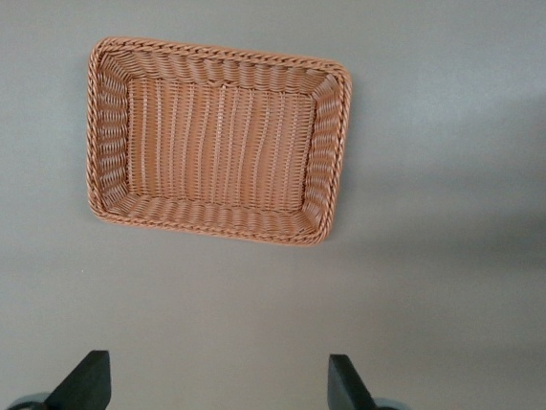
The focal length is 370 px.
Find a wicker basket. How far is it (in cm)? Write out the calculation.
Location: (219, 58)
Edge pixels: (87, 127), (342, 156)
Size in pixels = sqrt((342 - 87)^2 + (156 - 127)^2) = 257 px
Actual size: about 34.6 cm
Distance = focal length * actual size / size in pixels = 370 * 34.6 / 257 = 49.8 cm
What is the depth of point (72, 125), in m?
0.557
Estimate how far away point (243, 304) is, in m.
0.610
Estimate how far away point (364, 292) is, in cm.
59.5
